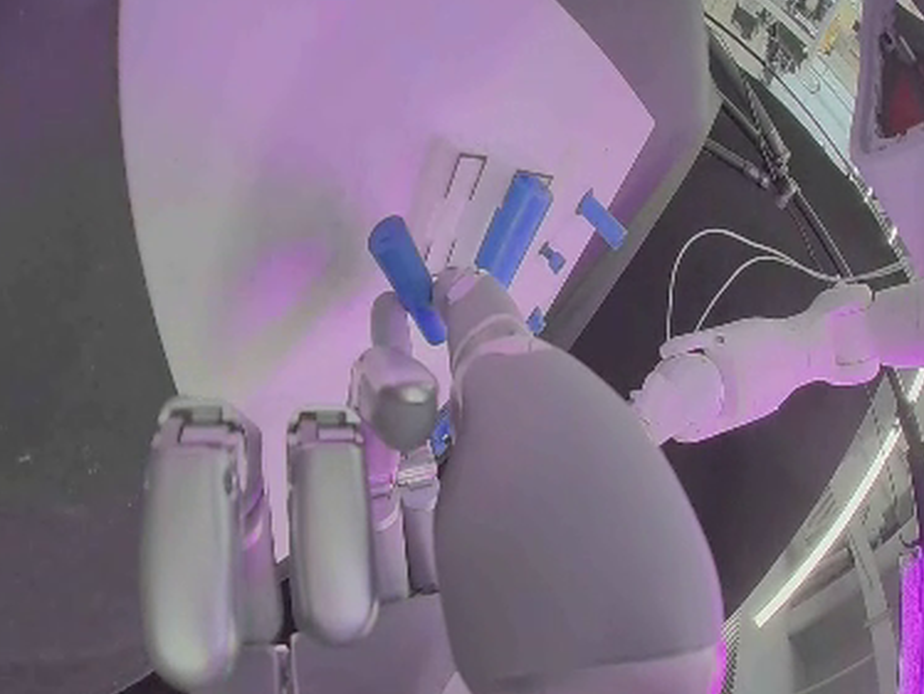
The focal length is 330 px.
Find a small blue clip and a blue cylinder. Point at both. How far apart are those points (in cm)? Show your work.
Small blue clip: pixel (604, 218), depth ≈ 23.3 cm
Blue cylinder: pixel (515, 223), depth ≈ 15.7 cm
Difference in the image plane ≈ 9.3 cm
Depth difference = 23.3 - 15.7 = 7.6 cm
Straight-line distance = √(difference in the image plane² + depth difference²) = √(9.3² + 7.6²) = 12.0 cm
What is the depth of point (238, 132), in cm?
6.9
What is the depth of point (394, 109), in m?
0.099
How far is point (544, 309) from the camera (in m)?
0.376
